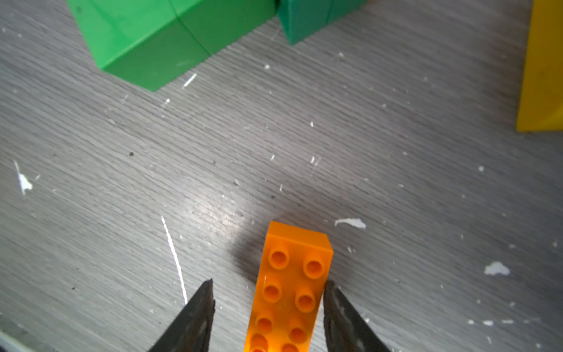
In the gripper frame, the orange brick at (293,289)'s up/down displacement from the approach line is 13 mm up.
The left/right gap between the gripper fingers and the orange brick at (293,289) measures 8 mm to the right.
